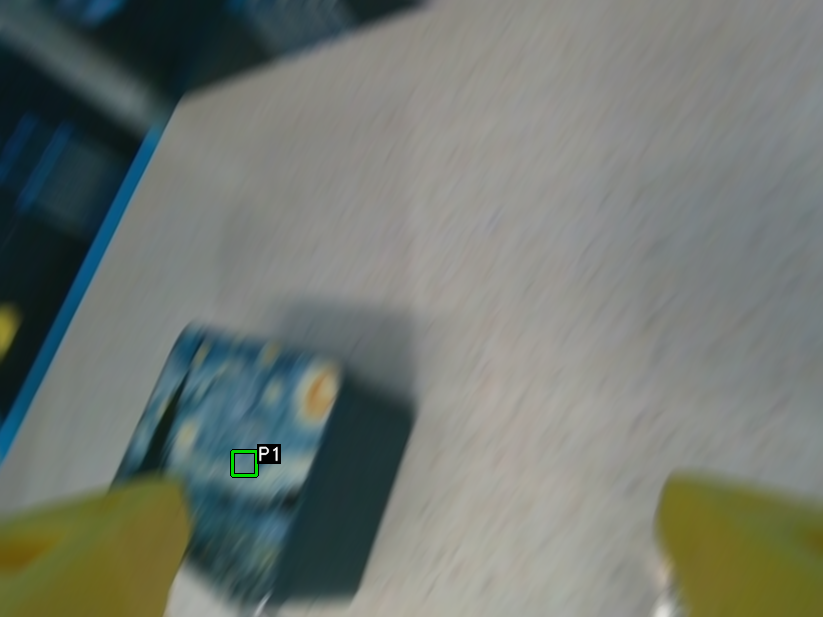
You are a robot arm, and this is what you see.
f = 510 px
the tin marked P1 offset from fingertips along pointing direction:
14.4cm.
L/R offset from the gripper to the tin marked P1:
Left by 9.5cm.
